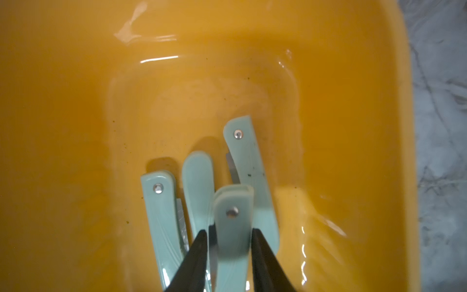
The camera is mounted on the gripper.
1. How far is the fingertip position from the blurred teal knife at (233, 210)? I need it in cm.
It's 2.5 centimetres.
